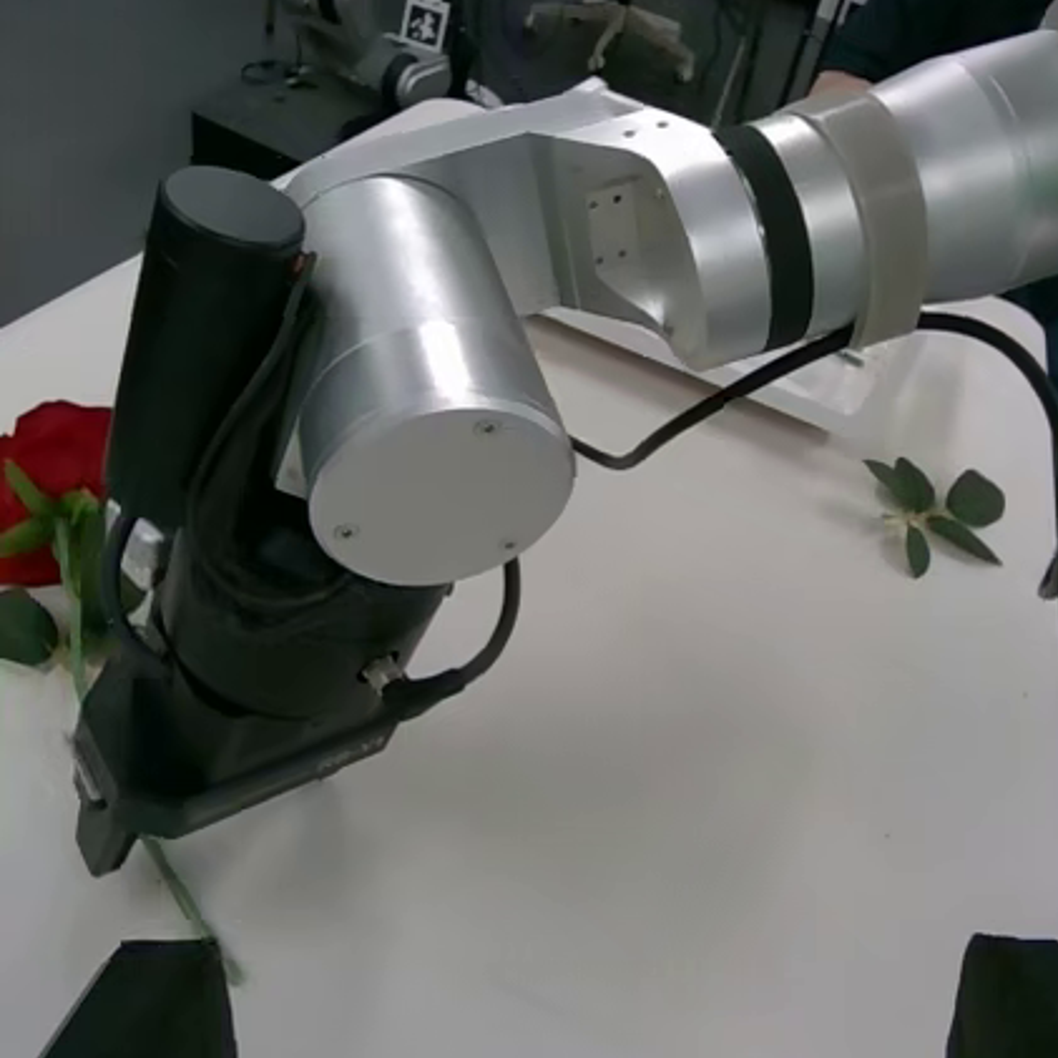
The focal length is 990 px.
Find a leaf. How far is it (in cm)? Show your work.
Pixel: (973, 496)
Edges: (955, 481), (994, 520)
Size in the image = √((994 − 955)² + (520 − 481)²) = 55 px
Actual size ≈ 4.1 cm
Depth = focal length × actual size ÷ size in the image = 990 × 4.1 ÷ 55 = 73.8 cm
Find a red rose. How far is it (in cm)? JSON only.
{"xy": [61, 446], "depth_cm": 49.0}
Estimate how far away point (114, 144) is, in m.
2.454
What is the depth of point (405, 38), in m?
2.035
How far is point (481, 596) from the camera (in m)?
0.570
